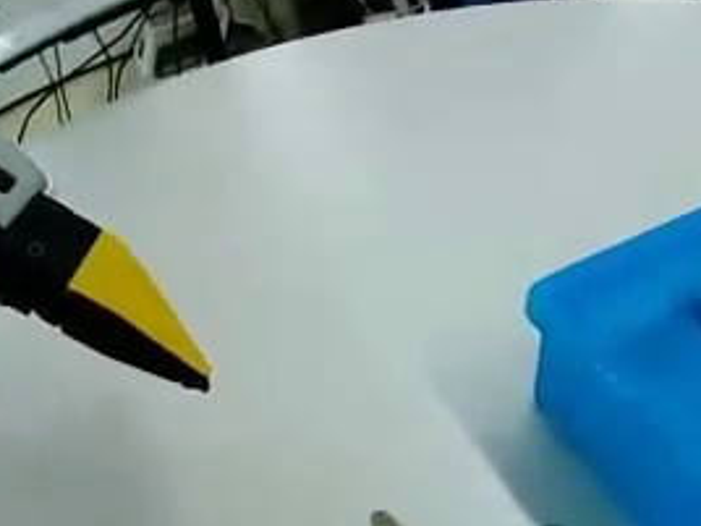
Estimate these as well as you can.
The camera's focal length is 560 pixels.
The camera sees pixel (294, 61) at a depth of 55 cm.
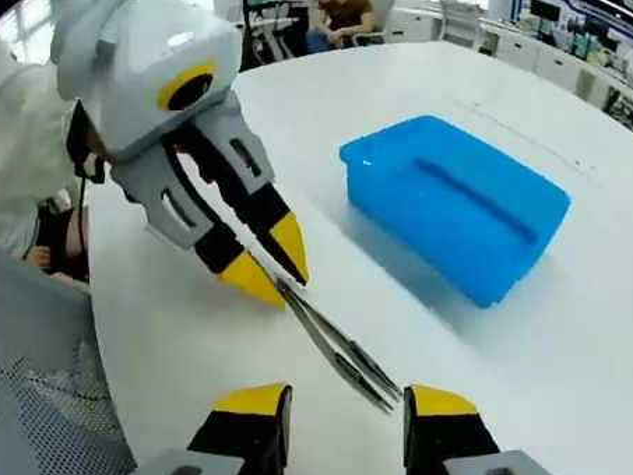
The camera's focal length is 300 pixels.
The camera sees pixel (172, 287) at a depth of 22 cm.
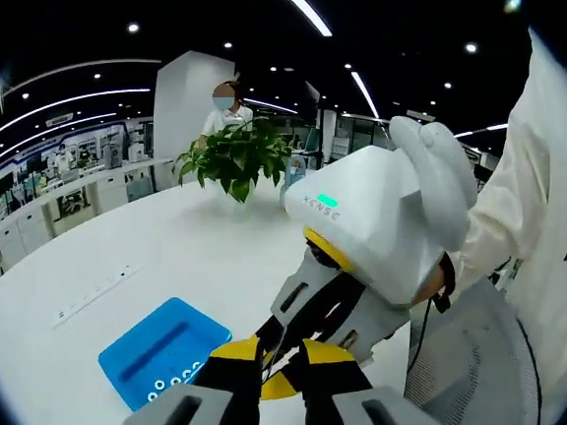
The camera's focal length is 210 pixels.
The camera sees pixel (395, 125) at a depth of 8 cm.
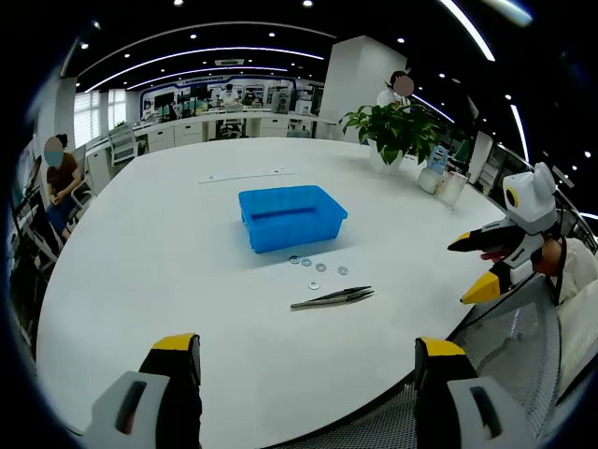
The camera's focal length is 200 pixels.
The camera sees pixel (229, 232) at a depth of 34 cm.
